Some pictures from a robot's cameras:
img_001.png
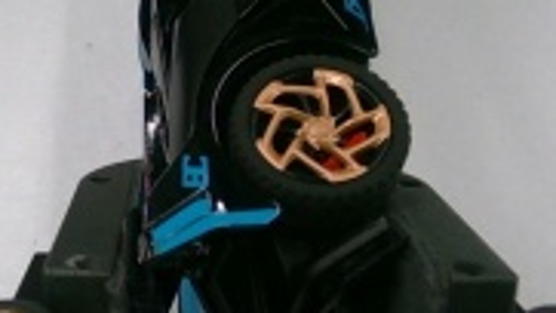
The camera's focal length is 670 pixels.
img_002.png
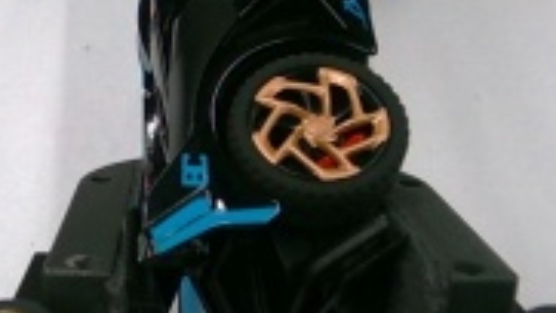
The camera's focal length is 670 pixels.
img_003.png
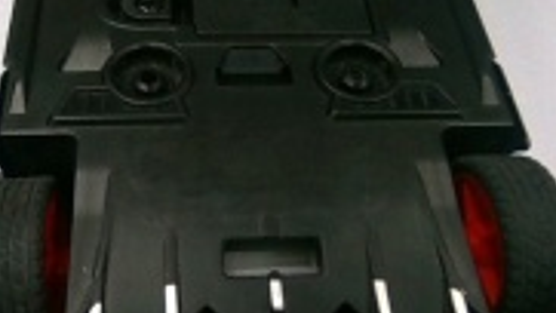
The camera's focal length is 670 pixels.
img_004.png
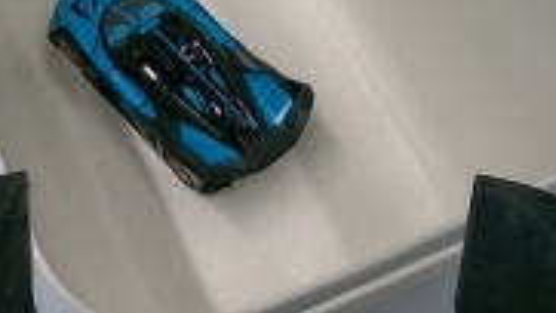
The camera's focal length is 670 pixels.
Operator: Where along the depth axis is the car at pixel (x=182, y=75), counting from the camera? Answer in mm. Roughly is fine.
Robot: around 310 millimeters
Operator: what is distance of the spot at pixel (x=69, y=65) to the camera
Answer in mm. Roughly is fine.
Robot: around 350 millimeters
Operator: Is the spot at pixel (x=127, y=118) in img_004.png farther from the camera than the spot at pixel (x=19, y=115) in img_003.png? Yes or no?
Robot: yes
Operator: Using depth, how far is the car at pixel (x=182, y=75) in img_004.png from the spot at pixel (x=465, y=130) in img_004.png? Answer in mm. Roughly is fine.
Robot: around 129 millimeters
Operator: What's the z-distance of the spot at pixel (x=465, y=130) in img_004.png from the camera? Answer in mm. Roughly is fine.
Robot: around 310 millimeters
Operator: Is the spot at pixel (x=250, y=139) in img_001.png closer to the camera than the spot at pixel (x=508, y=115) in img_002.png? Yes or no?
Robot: yes
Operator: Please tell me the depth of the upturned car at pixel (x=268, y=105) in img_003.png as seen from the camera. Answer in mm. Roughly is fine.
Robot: around 75 millimeters
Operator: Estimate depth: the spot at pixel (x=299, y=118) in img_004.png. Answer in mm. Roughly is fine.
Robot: around 303 millimeters
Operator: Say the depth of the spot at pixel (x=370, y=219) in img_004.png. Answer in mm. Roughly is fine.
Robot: around 323 millimeters
